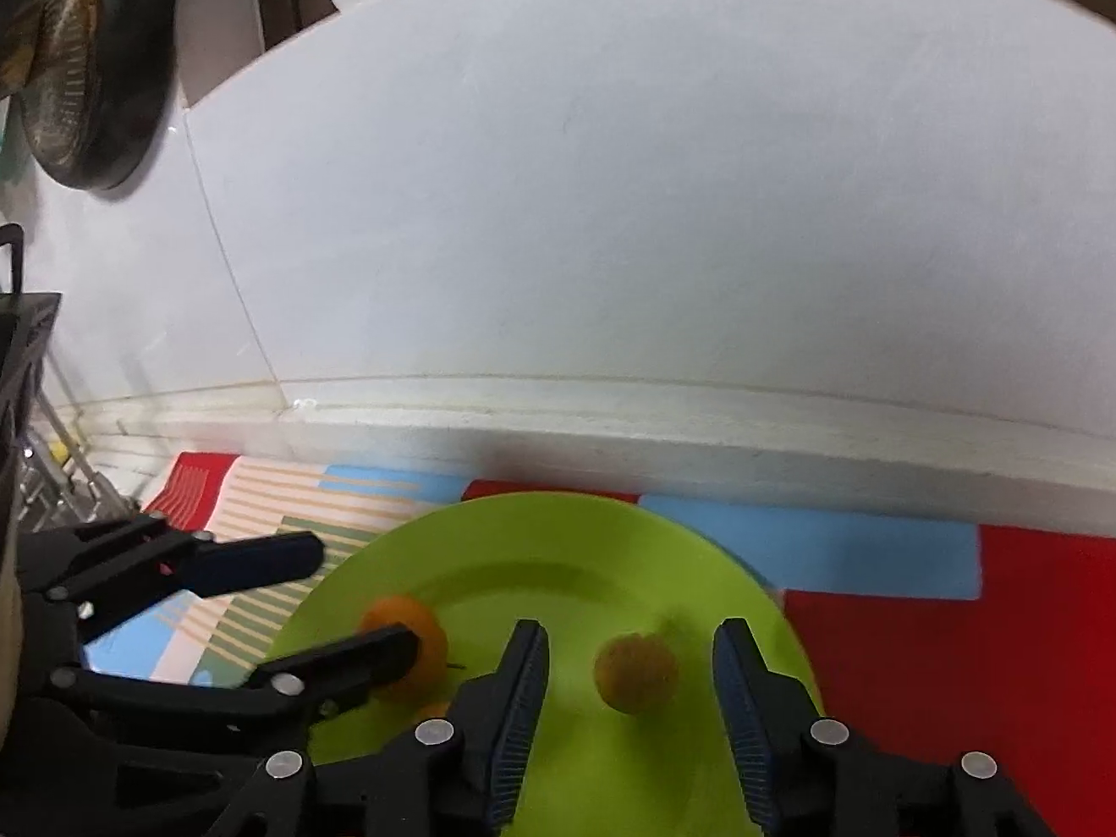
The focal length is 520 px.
Find the true width of the small yellowish fruit. [cm] Round it. 3
how far away is the small yellowish fruit from the camera in this shot
[cm] Round it. 16
